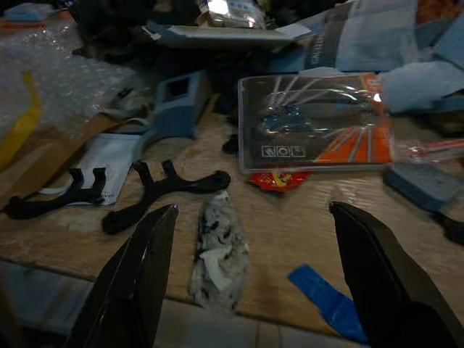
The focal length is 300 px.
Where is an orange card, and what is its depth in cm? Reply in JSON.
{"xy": [315, 122], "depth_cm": 24.1}
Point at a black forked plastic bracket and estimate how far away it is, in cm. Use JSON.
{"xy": [156, 188], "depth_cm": 21.2}
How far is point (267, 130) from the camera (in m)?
0.238
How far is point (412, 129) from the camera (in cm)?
25.4
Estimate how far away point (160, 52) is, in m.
0.308
